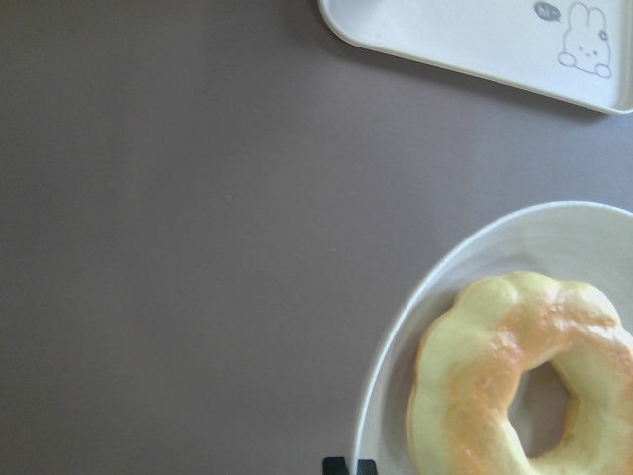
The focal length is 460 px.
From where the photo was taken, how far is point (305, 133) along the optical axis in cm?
32.6

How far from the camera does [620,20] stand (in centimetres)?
46.1

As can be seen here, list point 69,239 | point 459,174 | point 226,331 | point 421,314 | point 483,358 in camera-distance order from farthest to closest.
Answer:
point 459,174, point 226,331, point 69,239, point 421,314, point 483,358

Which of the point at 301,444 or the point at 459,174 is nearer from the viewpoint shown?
the point at 301,444

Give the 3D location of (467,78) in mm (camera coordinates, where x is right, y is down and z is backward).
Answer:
(124, -133, -378)

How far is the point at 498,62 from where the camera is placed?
1.305ft

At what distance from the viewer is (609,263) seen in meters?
0.204

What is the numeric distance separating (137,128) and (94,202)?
53 millimetres

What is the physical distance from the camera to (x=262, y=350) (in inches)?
11.89

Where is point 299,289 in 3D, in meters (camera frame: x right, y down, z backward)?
(-0.012, 0.034, -0.315)

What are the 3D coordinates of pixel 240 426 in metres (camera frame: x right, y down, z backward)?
(-0.048, 0.118, -0.292)

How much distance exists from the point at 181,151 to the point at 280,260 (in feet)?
0.313

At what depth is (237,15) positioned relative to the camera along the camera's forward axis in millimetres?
318

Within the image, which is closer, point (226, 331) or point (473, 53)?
point (226, 331)

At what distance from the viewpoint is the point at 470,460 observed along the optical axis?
0.486 feet

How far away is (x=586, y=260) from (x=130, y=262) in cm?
24.4

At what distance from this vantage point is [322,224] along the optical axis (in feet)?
1.068

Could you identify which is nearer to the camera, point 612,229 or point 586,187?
point 612,229

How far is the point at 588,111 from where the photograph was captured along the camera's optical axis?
0.427 meters

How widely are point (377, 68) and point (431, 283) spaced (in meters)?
0.221

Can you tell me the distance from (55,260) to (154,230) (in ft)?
0.187

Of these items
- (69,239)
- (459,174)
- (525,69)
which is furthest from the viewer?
(525,69)

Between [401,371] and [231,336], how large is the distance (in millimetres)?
144
